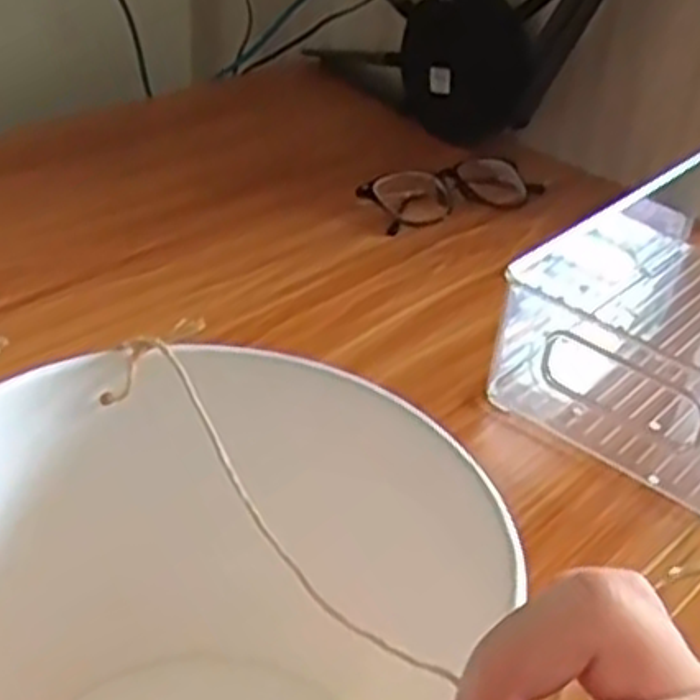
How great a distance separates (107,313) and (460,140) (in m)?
0.35

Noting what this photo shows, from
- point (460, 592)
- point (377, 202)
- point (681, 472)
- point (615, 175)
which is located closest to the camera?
point (460, 592)

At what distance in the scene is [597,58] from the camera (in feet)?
2.49

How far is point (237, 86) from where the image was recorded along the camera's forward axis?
92.7 cm

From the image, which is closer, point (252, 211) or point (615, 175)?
point (252, 211)

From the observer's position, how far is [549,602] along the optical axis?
208mm

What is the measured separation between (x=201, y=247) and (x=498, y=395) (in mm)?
220

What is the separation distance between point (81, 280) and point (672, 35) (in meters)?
0.43

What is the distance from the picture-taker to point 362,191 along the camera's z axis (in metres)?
0.70

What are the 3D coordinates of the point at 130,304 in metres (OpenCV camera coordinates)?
(-0.122, -0.025, 0.590)

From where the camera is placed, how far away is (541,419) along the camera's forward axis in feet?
1.76

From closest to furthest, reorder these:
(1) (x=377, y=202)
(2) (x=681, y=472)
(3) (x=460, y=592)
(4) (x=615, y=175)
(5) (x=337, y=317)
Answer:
(3) (x=460, y=592) → (2) (x=681, y=472) → (5) (x=337, y=317) → (1) (x=377, y=202) → (4) (x=615, y=175)

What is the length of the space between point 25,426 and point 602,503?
10.93 inches

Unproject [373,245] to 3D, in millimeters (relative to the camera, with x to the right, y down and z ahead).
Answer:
(15, -66, 667)

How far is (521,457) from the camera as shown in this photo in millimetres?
517

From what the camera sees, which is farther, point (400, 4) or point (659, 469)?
point (400, 4)

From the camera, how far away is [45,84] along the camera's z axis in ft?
2.77

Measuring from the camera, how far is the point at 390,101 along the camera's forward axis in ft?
2.82

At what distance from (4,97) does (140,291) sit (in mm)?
313

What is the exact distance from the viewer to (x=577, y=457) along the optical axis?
514 mm

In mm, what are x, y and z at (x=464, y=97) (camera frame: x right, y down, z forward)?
(86, -190, 790)

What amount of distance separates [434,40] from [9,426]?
0.57 meters

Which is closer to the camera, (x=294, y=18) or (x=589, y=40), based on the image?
(x=589, y=40)
